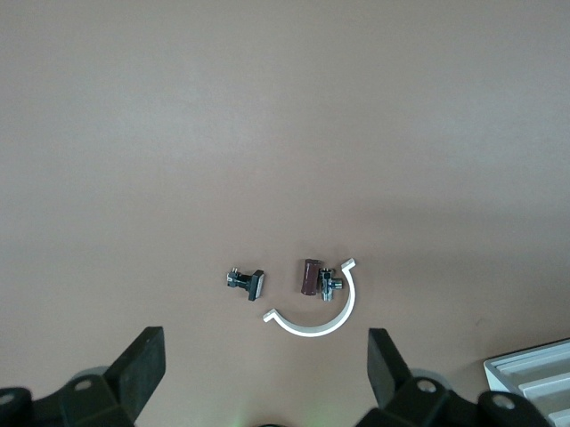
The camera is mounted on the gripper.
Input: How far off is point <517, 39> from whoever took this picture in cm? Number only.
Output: 56.6
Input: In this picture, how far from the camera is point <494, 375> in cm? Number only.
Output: 61.0
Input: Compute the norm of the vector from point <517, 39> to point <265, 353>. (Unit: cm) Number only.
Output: 70.7
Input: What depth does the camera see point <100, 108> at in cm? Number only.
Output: 60.3
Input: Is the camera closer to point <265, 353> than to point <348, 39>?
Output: No
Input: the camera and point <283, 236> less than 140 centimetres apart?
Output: Yes
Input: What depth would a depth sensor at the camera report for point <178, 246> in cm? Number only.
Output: 63.9
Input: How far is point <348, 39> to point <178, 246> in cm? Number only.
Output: 47.0
